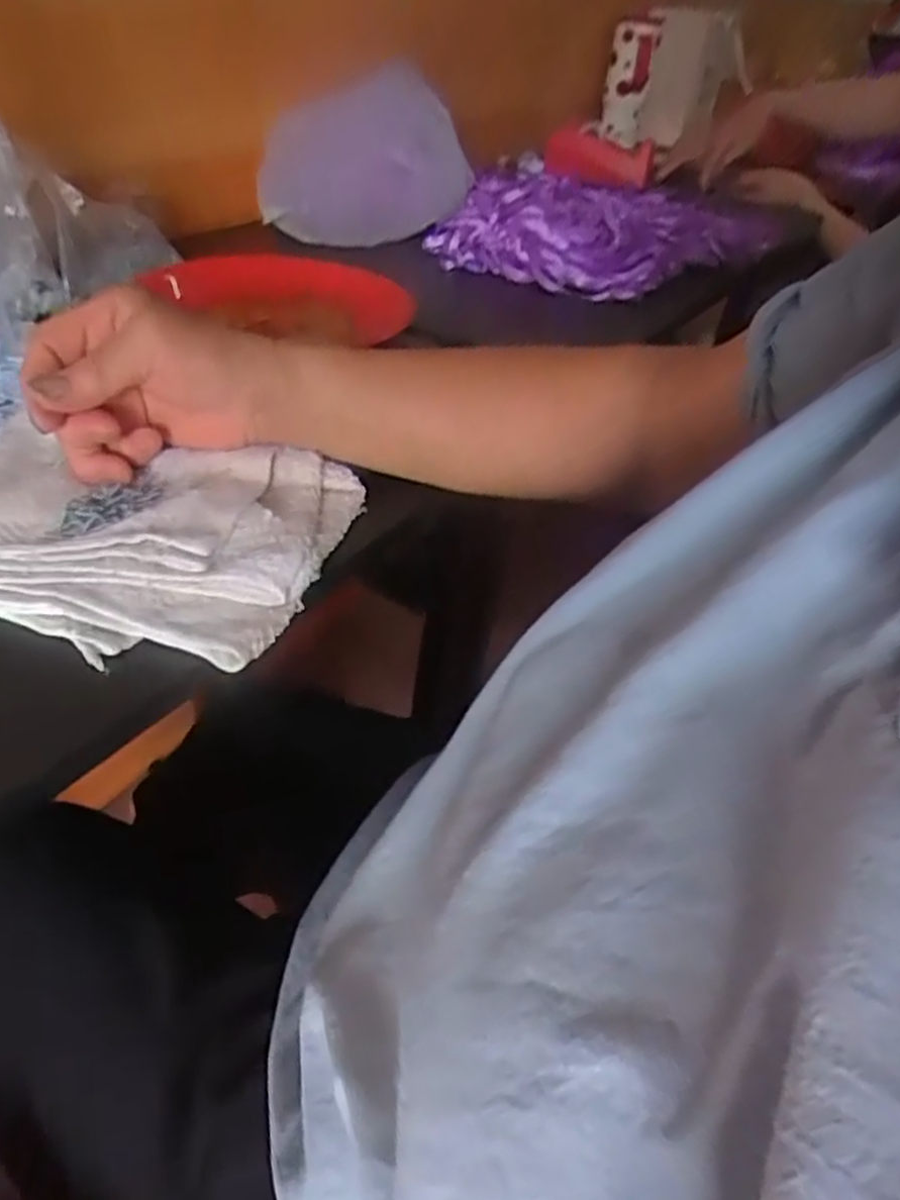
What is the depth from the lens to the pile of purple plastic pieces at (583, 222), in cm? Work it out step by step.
Edge pixels: (423, 244), (787, 224)
Physical span parallel to the image plane ≈ 40.3 cm
Span in the image = √((787 - 423)² + (244 - 224)²) = 365 px
Focal length ≈ 810 px
Distance = focal length × physical span / span in the image = 810 × 40.3 / 365 = 89.4 cm
